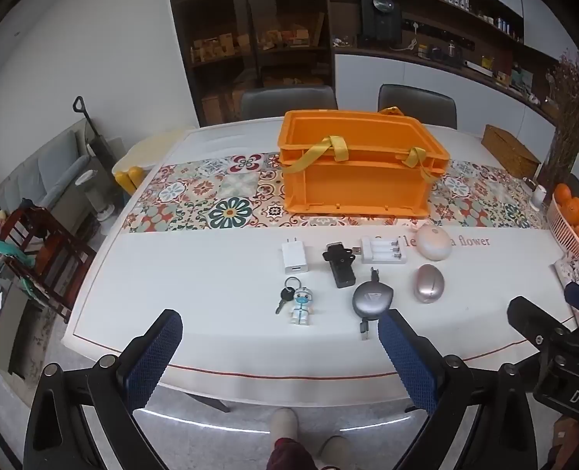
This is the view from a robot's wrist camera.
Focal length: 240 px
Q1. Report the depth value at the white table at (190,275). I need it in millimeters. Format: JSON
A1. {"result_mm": 374}

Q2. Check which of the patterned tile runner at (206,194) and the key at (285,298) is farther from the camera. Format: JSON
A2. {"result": "patterned tile runner"}

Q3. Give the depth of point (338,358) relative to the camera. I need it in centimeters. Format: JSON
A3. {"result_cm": 27.1}

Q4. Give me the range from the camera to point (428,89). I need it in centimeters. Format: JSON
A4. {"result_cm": 102.5}

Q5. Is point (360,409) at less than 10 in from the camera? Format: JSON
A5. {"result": false}

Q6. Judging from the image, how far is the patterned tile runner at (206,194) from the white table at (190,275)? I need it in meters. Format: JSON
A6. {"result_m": 0.224}

